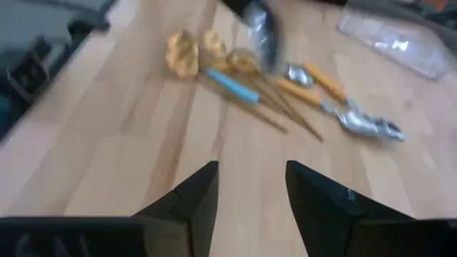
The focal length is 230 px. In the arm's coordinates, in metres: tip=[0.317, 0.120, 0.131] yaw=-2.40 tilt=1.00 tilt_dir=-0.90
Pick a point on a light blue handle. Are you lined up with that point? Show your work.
Light blue handle: pixel (250, 96)
Spot straight below the gripper: (225, 235)
Offset right in the image ≈ 0.031 m
Offset up in the image ≈ 0.180 m
Image right, in the arm's axes = (cos(yaw), sin(yaw)) = (cos(-2.40), sin(-2.40)) = (-0.737, -0.675)
Image up, in the arm's axes = (-sin(yaw), cos(yaw)) = (0.675, -0.737)
Move = offset right * image right + offset up * image up = 0.031 * (-0.737, -0.675) + 0.180 * (0.675, -0.737) = (0.099, -0.154) m
New position = tip + move = (0.317, 0.120) + (0.099, -0.154) = (0.416, -0.034) m
Length of the move = sqrt(0.099^2 + (-0.154)^2) = 0.183 m
Lined up (within 0.02 m)? 0.183 >= 0.02, so no
